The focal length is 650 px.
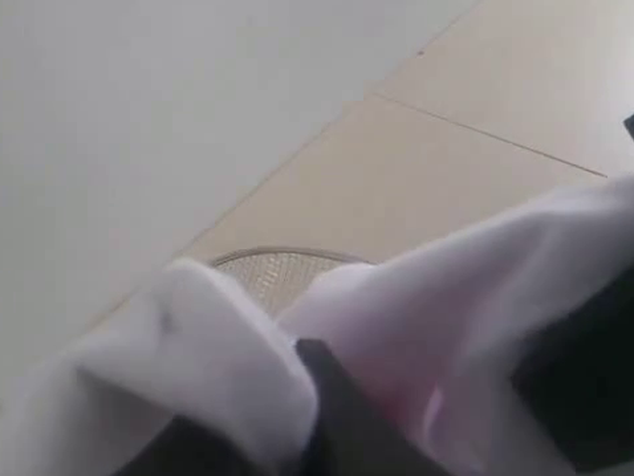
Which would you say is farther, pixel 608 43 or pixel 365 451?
pixel 608 43

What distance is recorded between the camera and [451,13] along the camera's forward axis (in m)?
0.94

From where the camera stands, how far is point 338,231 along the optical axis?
67.5cm

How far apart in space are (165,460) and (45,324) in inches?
20.34

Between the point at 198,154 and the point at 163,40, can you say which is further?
the point at 198,154

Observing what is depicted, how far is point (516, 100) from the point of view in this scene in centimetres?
82.9

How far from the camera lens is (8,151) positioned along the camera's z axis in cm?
44.3

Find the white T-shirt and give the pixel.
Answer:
(214, 352)

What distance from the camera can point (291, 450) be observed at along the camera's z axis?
0.10 meters

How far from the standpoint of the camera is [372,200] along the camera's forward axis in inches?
27.80

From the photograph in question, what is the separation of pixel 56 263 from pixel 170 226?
5.36 inches

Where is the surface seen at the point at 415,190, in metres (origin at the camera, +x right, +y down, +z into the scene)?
(0.107, -0.052, 0.718)

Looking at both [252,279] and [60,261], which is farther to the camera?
[252,279]

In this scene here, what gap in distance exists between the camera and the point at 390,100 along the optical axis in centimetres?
83.8

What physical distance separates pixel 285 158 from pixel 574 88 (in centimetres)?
37.9

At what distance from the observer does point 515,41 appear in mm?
926

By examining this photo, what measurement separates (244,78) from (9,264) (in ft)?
0.93

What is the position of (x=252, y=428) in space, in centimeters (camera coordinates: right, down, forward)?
(-1.0, 2.8, 9.7)
